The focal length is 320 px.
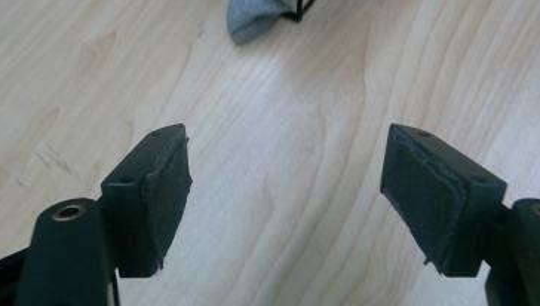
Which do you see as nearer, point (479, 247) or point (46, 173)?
point (479, 247)

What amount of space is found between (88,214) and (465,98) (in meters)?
0.177

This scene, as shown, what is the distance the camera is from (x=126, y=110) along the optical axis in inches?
8.18

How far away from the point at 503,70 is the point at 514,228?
5.38 inches

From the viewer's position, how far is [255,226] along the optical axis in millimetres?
167

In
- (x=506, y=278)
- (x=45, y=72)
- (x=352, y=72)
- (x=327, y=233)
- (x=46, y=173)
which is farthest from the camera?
(x=45, y=72)

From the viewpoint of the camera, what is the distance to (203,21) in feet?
0.719

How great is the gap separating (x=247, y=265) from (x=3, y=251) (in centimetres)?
15.5

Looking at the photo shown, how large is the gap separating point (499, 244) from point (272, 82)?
5.73 inches

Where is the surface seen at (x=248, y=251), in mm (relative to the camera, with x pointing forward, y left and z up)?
(164, 11, -50)

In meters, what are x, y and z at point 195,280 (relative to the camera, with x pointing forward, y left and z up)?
(0.164, 0.039, -0.065)

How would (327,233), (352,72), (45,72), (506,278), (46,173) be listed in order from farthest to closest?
(45,72) > (46,173) > (352,72) > (327,233) > (506,278)

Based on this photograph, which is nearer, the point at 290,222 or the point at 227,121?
the point at 290,222

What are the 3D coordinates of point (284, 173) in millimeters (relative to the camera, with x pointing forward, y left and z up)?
(174, -7, -11)

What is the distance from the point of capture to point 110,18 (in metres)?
0.238

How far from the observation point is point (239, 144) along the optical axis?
18.4cm

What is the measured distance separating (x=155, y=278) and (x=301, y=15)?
0.575 ft

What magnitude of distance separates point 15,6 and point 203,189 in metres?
0.244

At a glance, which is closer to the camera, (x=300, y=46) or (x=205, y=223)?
(x=205, y=223)

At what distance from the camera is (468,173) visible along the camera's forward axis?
3.00 inches

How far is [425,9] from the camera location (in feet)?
0.618

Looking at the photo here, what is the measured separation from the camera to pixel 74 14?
24.7cm

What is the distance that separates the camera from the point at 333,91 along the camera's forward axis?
183 millimetres
